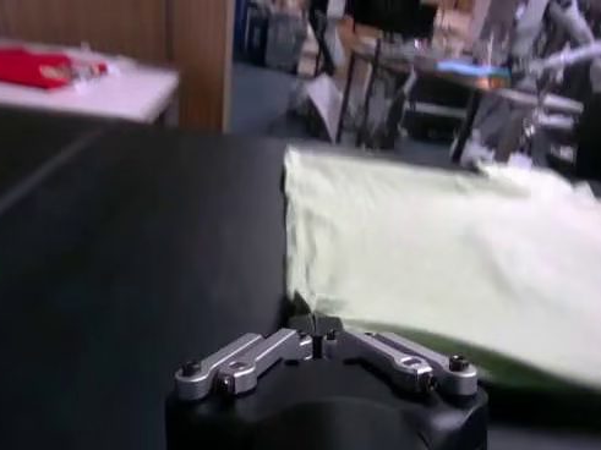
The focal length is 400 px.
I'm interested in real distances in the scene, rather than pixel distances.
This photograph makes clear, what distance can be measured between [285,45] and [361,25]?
158.19 inches

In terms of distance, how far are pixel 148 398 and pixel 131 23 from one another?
4.503ft

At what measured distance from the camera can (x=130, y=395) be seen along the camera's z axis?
0.749ft

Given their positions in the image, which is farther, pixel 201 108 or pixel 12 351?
pixel 201 108

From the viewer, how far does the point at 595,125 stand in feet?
3.516

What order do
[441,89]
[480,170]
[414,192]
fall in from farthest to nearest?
1. [441,89]
2. [480,170]
3. [414,192]

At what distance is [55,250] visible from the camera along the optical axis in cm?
33.3

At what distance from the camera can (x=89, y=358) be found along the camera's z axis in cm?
24.5

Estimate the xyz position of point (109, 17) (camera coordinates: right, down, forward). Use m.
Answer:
(-0.604, -0.654, 1.258)

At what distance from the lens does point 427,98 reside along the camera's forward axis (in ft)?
13.021

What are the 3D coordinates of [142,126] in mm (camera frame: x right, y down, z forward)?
(-245, -152, 620)

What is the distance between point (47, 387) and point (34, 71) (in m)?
0.738

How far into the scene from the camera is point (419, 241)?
43.7cm

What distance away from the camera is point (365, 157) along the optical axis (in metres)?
0.663

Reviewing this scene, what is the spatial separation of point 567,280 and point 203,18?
1038mm

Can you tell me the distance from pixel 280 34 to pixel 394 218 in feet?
19.819

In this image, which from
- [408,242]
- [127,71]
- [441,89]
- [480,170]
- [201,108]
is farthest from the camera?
[441,89]

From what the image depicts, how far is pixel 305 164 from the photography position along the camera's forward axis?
583mm

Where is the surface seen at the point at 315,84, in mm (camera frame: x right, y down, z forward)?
(119, -1141, 3284)

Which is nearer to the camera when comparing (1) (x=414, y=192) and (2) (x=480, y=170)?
(1) (x=414, y=192)

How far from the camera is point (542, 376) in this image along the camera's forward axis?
0.270 meters

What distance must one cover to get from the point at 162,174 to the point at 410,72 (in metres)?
2.010

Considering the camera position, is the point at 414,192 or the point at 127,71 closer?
the point at 414,192
